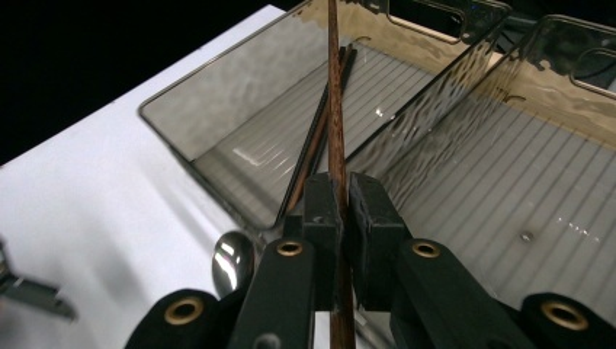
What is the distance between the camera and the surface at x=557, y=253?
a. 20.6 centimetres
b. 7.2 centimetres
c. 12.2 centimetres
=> a
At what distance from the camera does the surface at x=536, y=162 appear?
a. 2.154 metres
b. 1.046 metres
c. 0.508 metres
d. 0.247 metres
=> d
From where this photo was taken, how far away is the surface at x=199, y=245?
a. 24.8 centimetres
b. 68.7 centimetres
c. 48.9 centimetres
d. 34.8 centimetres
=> a
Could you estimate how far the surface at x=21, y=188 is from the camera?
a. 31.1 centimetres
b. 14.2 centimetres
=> a
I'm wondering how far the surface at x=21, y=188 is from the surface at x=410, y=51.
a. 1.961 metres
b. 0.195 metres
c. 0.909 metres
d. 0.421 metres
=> d
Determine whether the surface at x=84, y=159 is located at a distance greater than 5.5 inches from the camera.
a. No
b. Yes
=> b
